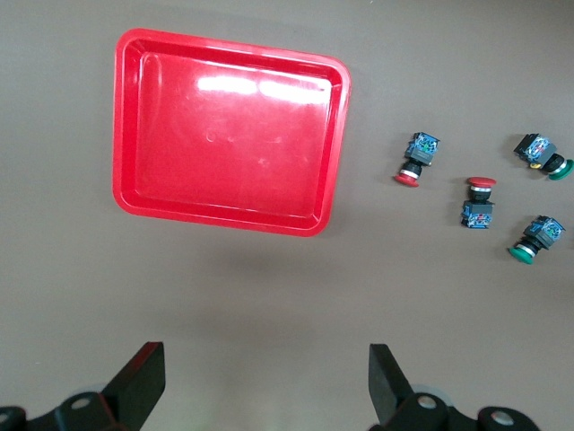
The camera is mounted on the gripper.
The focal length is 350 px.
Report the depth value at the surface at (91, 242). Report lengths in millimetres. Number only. 566
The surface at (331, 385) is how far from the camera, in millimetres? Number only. 636
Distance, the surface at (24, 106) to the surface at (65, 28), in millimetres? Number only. 130
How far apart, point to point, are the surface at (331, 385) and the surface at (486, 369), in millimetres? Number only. 287
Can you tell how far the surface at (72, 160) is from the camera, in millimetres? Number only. 534
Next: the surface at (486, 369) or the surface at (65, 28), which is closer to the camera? surface at (65, 28)
